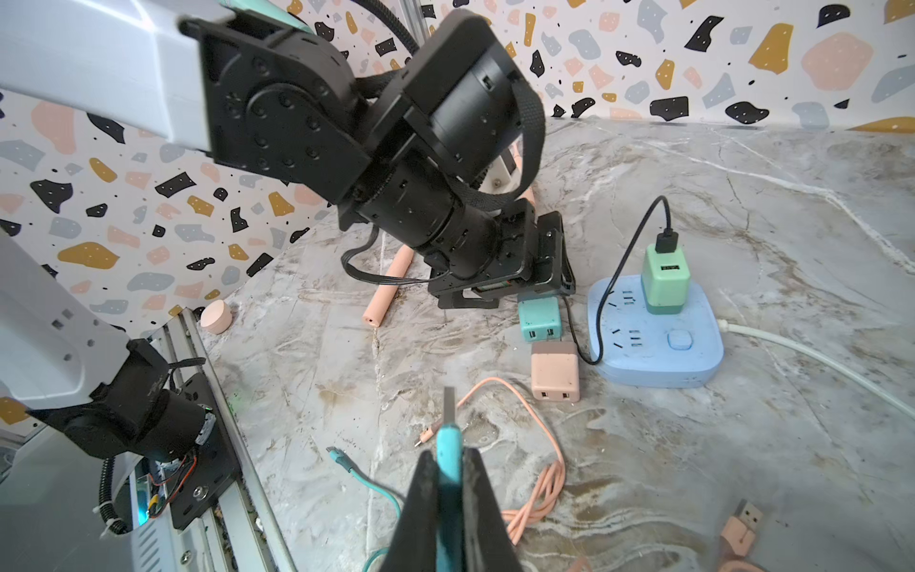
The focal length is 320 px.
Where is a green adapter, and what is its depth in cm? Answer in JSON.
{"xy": [665, 270], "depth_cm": 25.5}
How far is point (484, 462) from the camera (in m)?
0.279
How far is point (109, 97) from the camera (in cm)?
14.1
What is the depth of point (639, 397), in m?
0.272
